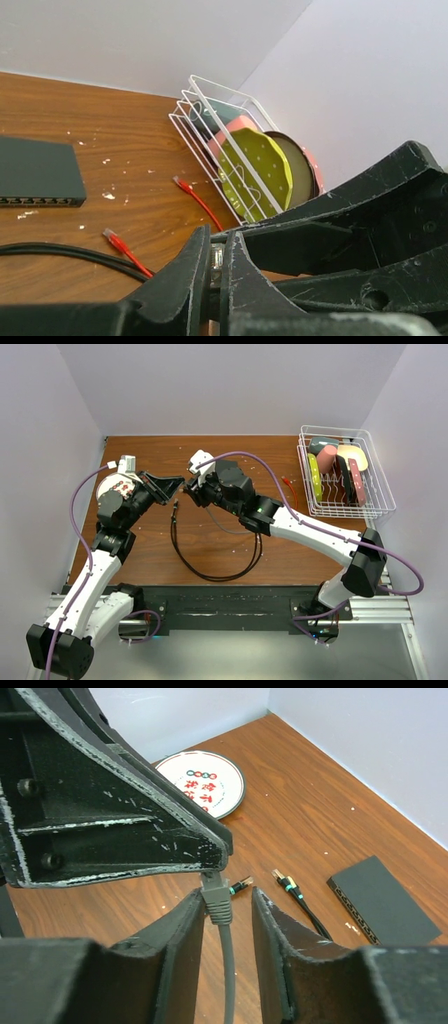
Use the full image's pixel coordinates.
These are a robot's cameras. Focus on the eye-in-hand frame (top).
Q: In the actual world, the switch port @ (15, 201) is how far from the surface at (402, 303)?
A: Approx. 0.451 meters.
Q: Compare the surface at (19, 149) with the surface at (402, 303): which one is closer to the camera?
A: The surface at (402, 303).
Q: Can you tell me which is farther away, the switch port @ (15, 201) or the surface at (163, 114)?
A: The surface at (163, 114).
Q: Work out which of the surface at (336, 298) and the surface at (192, 11) is closer to the camera.
A: The surface at (336, 298).
